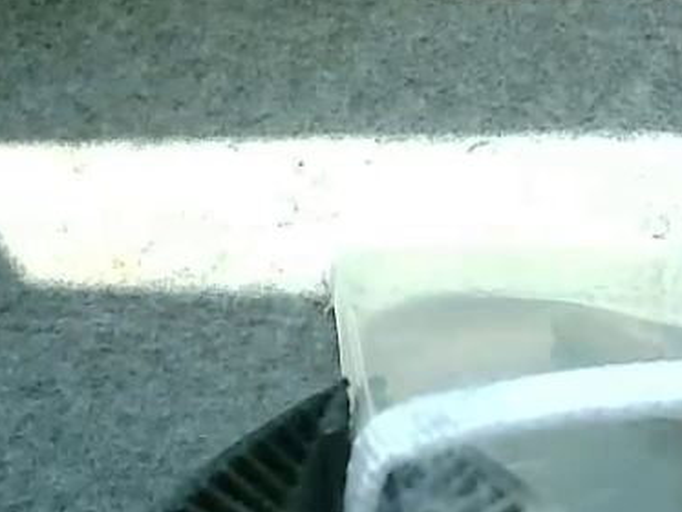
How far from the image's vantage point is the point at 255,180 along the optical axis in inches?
12.44

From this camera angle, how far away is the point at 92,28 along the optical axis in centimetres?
34.8

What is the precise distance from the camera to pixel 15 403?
0.944 ft

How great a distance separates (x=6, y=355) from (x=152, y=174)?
0.276ft

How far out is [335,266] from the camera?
0.30 meters

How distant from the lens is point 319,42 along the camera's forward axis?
33.9 cm

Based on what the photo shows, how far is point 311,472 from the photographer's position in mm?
122

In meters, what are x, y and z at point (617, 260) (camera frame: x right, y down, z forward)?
(0.098, 0.002, 0.291)

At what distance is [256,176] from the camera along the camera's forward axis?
1.039ft

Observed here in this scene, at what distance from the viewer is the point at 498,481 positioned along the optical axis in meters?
0.11

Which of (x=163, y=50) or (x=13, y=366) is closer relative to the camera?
(x=13, y=366)

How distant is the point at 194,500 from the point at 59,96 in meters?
0.26

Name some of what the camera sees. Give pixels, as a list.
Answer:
- clear plastic pouch (650,395)

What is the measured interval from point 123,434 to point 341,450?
6.58 inches

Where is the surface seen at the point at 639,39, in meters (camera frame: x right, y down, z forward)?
(0.120, -0.087, 0.332)

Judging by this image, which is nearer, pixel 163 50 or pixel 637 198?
pixel 637 198

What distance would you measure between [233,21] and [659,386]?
0.28 meters
